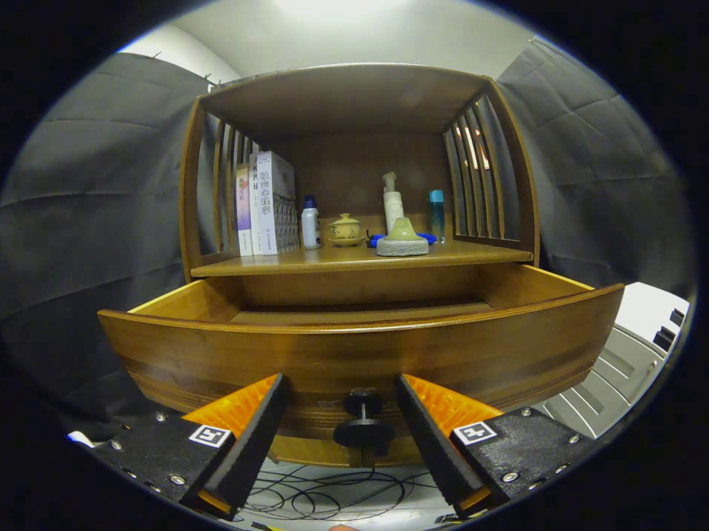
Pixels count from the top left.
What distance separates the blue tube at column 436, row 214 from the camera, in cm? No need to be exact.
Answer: 55 centimetres
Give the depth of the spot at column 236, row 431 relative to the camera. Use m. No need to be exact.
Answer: 0.07 metres
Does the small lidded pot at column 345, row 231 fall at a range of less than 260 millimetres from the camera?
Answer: no
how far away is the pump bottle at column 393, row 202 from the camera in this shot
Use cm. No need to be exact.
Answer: 56 centimetres
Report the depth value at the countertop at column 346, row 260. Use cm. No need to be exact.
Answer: 32 centimetres
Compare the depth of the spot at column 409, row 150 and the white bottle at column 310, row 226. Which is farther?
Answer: the spot at column 409, row 150
